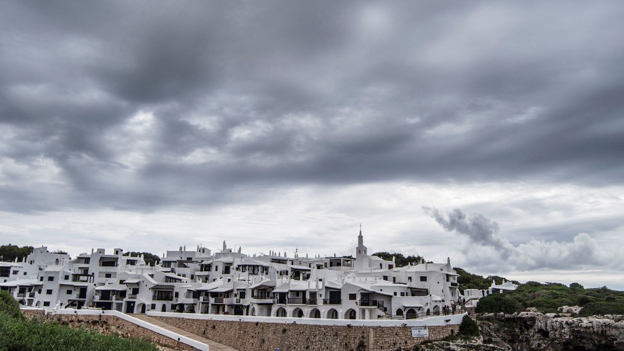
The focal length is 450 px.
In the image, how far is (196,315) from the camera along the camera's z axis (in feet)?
211

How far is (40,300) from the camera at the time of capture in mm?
74071

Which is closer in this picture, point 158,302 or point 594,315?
point 594,315

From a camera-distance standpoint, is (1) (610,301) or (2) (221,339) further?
(1) (610,301)

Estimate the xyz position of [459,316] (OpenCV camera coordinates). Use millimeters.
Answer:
(19339, 18534, 58051)

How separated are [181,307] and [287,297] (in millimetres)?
21309

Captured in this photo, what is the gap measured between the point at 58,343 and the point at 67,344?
844 millimetres

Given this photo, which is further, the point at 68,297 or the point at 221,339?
the point at 68,297

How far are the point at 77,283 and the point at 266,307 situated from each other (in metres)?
34.4

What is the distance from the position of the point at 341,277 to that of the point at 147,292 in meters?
32.0

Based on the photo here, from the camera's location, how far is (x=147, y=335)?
58134 mm

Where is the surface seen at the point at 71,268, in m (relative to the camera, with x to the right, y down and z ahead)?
(-42.87, 16.66, 80.81)

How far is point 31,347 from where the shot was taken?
18.4 metres

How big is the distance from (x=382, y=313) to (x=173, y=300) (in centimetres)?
3623

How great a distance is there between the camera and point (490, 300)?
69.7 m

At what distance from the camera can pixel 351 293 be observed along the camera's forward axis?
59873 millimetres

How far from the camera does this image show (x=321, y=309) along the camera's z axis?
59.6 m

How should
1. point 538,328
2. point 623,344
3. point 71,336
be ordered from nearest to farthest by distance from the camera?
point 71,336, point 623,344, point 538,328

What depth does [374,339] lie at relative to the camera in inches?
2016

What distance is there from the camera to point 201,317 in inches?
2489

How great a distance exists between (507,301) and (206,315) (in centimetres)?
4569

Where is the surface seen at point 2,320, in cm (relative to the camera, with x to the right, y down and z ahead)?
(-1449, 682, 2129)

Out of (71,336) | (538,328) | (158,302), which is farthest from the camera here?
(158,302)
